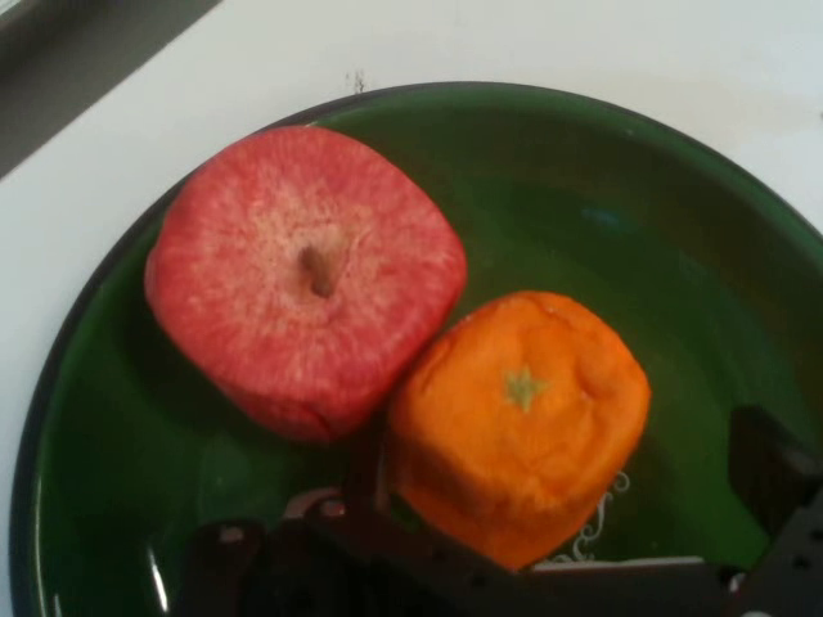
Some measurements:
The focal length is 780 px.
i need the depth for the soft-looking orange
No need to be exact. Don't use digits.

Seventeen centimetres.

In this picture, how far from the camera is the red apple? No need to be exact. Don't use digits.

Seventeen centimetres.

The red apple — how wide is it in reality? No need to be exact. Don't use digits.

Six centimetres.

